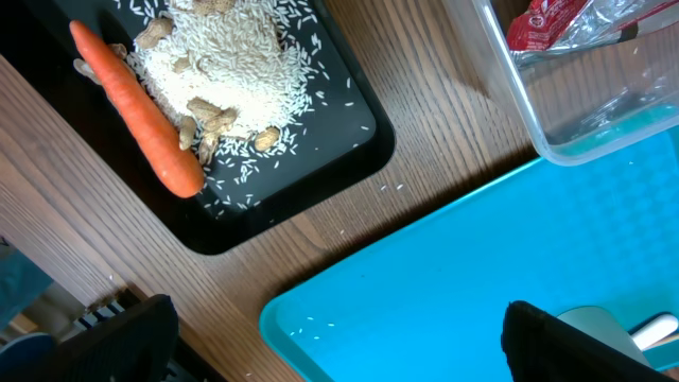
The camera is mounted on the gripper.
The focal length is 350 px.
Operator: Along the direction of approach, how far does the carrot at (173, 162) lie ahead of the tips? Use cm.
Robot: 16.7 cm.
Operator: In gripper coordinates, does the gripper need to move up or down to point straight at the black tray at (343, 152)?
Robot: Down.
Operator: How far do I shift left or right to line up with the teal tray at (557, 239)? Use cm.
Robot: 19.8 cm to the right.
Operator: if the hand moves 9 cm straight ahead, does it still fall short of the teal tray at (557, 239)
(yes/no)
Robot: Yes.
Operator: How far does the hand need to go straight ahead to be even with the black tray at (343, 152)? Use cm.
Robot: 19.3 cm.
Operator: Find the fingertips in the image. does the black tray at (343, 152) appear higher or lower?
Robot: Higher.
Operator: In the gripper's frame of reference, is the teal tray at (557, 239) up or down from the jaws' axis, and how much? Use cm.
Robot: 10.4 cm down.
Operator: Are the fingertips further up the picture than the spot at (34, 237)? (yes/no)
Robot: No.
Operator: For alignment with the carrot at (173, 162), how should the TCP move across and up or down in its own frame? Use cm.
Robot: 12.4 cm to the left / 2.1 cm down.
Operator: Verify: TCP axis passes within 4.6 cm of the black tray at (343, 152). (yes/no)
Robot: Yes.
